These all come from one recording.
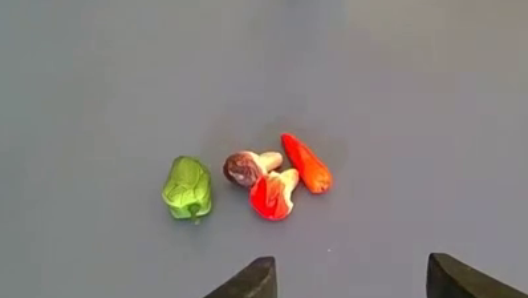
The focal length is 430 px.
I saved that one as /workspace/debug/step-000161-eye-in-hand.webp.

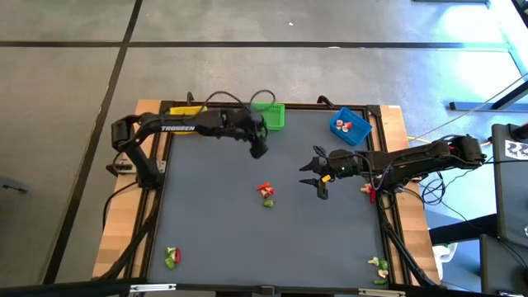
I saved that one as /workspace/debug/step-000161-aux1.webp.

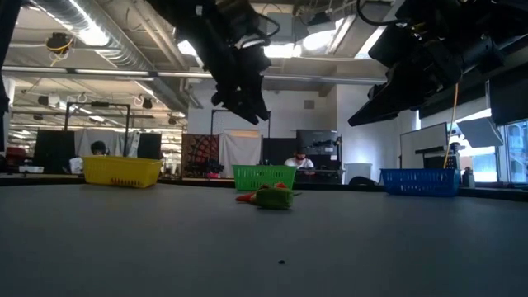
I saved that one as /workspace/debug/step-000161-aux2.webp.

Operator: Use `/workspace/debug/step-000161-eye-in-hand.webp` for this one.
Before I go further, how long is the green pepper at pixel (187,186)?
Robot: 3.8 cm
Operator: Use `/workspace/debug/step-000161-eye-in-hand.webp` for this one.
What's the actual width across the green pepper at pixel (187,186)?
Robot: 2.6 cm
